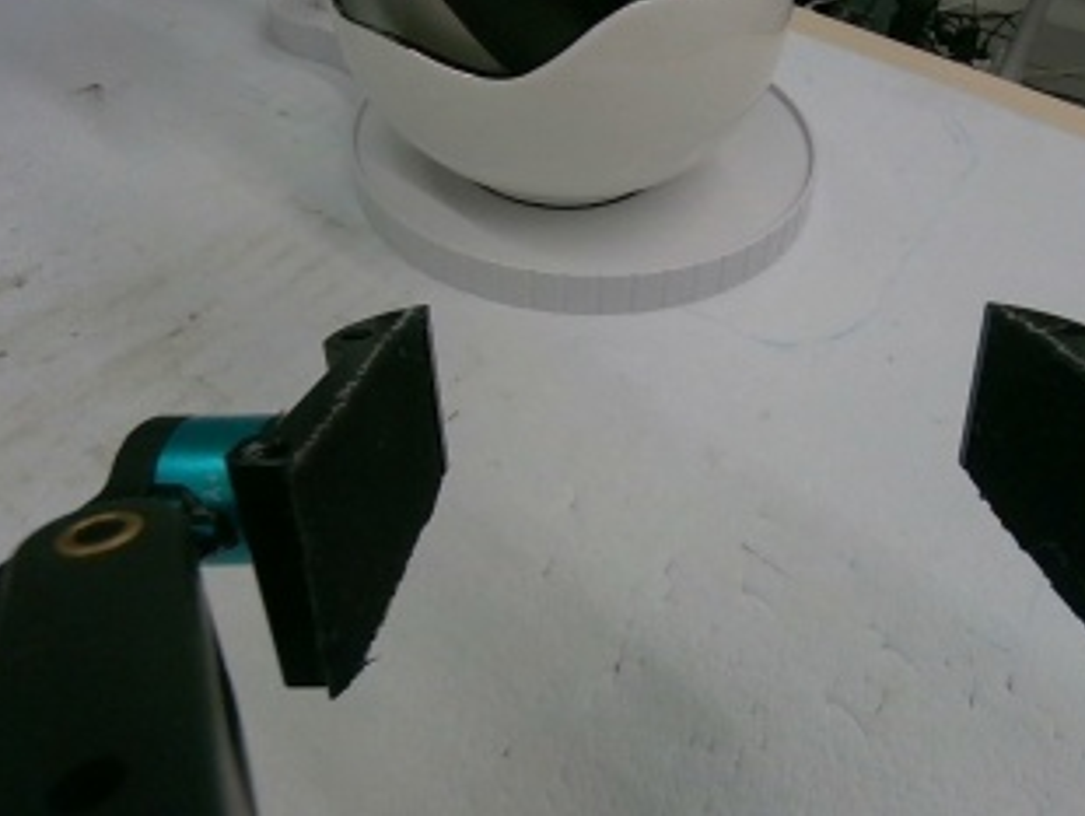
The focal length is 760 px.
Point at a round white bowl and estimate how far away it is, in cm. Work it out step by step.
Position in the image: (575, 134)
Opposite edges: (362, 91), (764, 91)
Apparent size = 764 - 362 = 402 px
True size ≈ 11.3 cm
Distance from the camera = focal length · true size / apparent size = 760 · 11.3 / 402 = 21.4 cm
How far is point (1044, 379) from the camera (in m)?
0.095
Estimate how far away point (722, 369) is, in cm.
22.1
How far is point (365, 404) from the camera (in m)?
0.091
